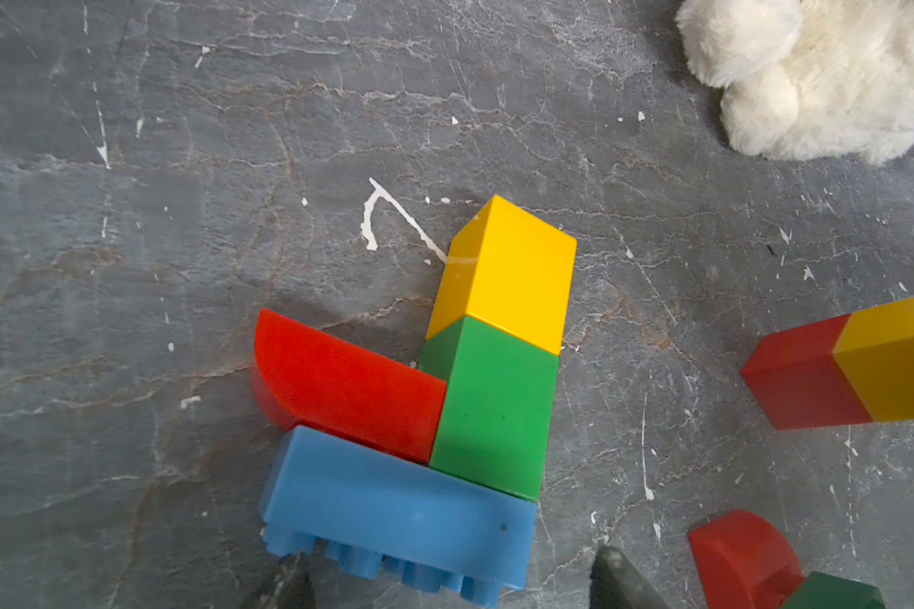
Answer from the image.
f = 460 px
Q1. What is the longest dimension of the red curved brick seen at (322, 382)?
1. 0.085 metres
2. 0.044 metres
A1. 2

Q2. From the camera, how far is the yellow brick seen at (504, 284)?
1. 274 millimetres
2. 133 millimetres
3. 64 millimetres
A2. 2

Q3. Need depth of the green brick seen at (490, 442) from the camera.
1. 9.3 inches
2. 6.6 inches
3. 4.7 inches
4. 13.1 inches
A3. 3

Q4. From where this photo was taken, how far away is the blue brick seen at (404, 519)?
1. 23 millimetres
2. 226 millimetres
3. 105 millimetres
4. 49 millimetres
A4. 3

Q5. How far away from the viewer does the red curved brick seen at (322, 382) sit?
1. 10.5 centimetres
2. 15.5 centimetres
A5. 1

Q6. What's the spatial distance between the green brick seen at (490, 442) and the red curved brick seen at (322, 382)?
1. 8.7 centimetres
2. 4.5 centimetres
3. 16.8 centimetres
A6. 2

